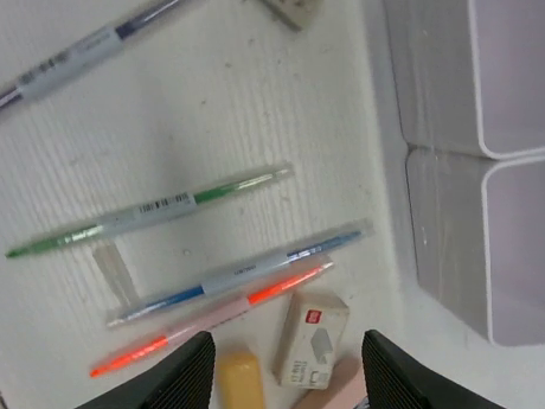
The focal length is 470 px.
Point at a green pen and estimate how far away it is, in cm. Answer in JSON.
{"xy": [159, 211], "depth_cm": 23.2}
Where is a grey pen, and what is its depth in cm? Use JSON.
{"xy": [104, 43], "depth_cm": 20.3}
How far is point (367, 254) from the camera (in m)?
0.272
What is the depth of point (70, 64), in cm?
20.2
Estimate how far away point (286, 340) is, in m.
0.266
